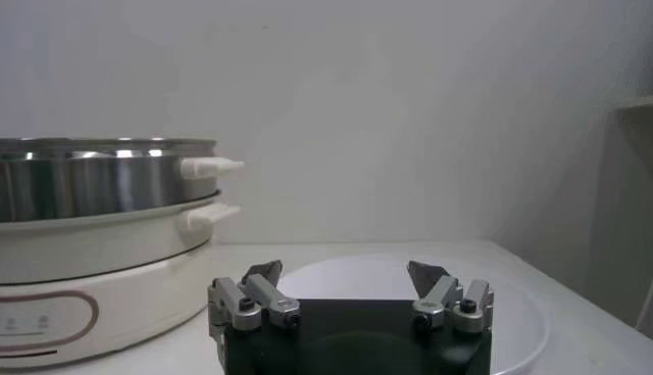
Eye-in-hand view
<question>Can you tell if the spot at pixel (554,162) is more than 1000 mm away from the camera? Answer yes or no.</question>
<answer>no</answer>
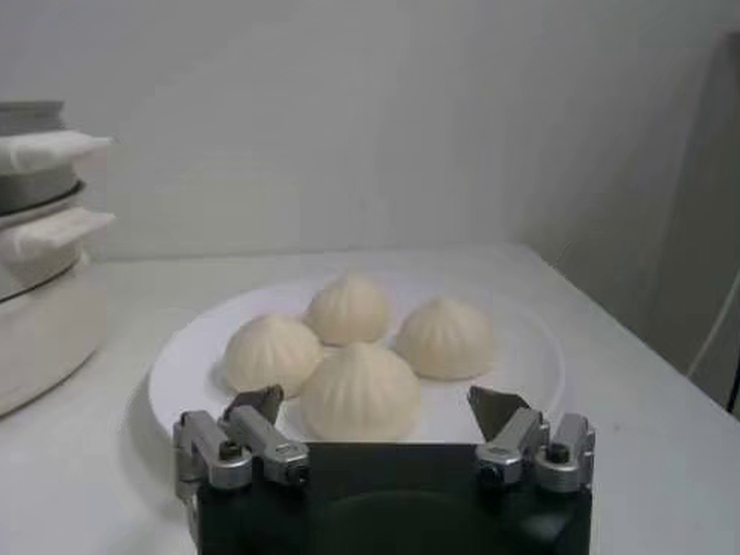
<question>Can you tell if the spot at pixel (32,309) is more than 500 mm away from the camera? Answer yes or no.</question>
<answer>no</answer>
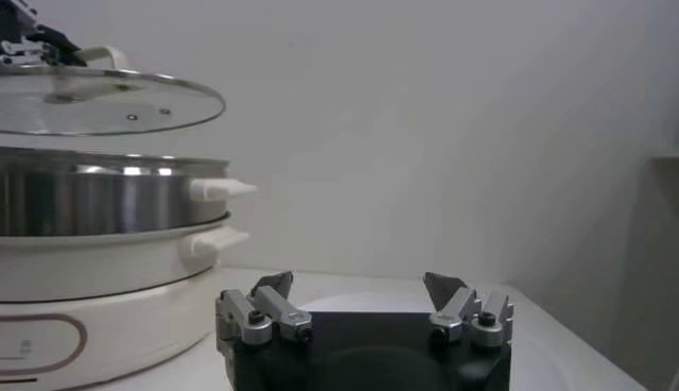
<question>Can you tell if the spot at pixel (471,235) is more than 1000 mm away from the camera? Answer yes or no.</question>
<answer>no</answer>
